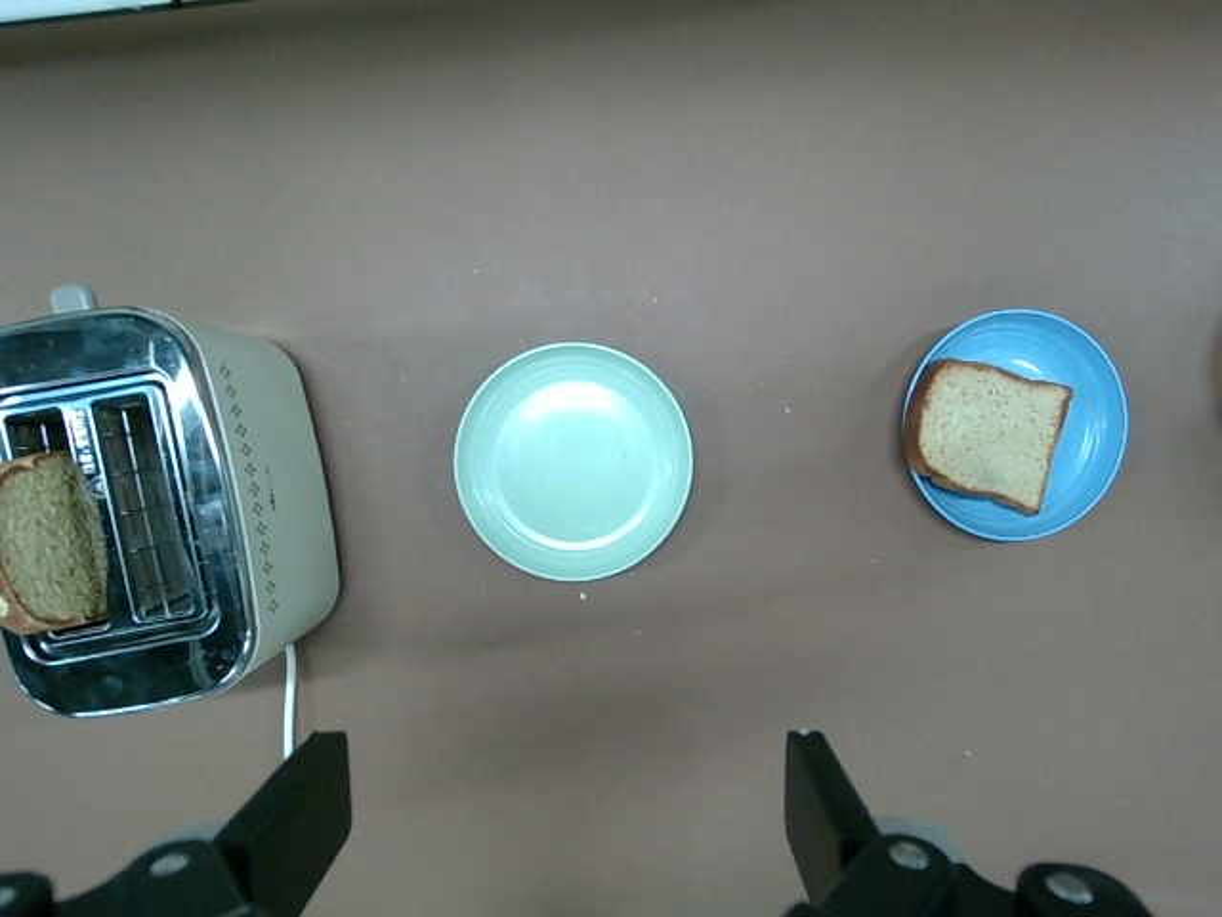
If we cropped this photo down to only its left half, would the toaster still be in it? Yes
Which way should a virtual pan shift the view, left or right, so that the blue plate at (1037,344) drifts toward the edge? Left
